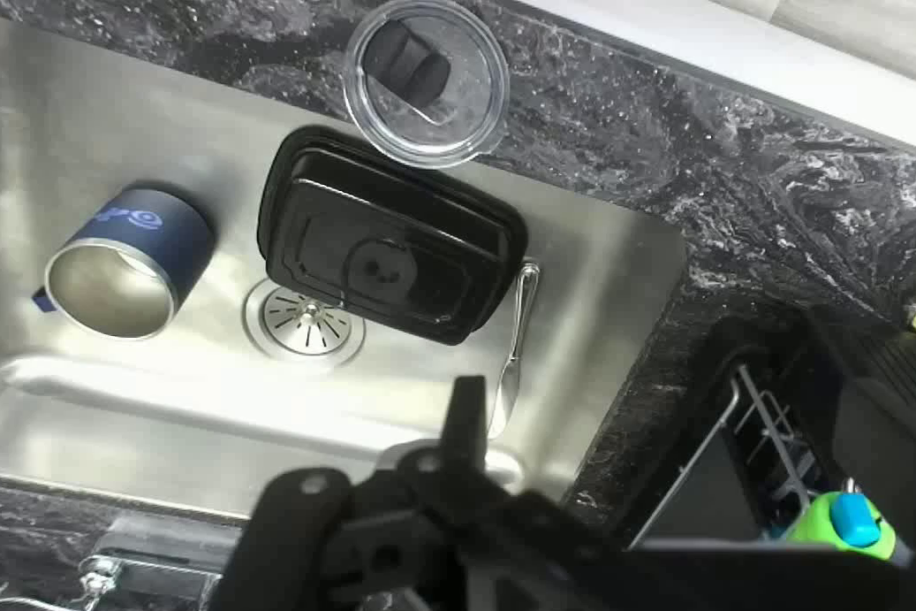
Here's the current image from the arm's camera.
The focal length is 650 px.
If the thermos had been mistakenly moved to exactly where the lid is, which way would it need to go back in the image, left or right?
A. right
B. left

B. left

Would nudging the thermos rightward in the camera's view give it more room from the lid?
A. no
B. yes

A. no

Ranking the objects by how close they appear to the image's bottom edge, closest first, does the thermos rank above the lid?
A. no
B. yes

B. yes

